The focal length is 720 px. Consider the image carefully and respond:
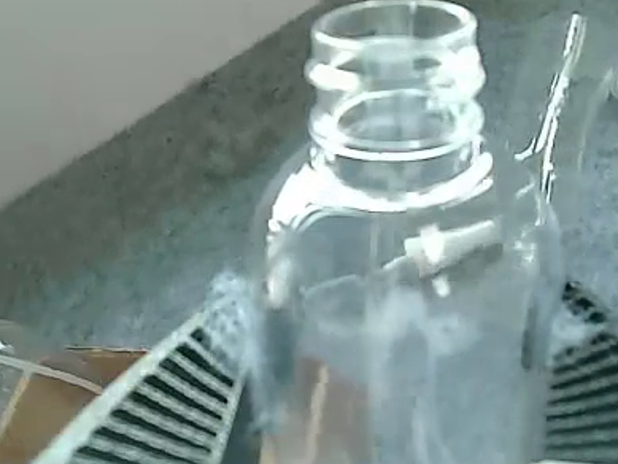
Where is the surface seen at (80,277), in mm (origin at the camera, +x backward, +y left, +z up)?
(-423, 132, -26)

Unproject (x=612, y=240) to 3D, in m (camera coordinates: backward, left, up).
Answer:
(-0.284, -0.121, -0.003)

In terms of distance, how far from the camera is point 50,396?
0.34 m

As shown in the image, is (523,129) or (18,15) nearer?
(523,129)

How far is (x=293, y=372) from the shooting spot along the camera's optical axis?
0.11m

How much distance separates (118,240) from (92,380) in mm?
116

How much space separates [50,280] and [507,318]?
0.38 meters

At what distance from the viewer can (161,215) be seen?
420 mm

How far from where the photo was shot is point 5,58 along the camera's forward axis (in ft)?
1.39

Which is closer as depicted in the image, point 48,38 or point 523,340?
point 523,340

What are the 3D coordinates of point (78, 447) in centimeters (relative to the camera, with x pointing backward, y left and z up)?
(-9.1, 2.8, -2.6)

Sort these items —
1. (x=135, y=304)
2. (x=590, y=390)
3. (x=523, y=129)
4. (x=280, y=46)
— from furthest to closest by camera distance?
1. (x=280, y=46)
2. (x=135, y=304)
3. (x=523, y=129)
4. (x=590, y=390)

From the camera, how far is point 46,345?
30.4 centimetres

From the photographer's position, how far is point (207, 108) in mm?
457

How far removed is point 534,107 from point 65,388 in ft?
0.84

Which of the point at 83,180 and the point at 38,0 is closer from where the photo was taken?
the point at 38,0

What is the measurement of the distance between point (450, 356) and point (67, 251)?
376 millimetres

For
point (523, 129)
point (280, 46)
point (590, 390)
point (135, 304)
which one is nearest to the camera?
point (590, 390)

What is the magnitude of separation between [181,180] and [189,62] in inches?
3.42

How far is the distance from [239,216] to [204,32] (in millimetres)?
138

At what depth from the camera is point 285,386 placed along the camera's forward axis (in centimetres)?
11.0

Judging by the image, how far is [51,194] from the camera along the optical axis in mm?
483

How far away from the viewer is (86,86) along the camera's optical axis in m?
0.45
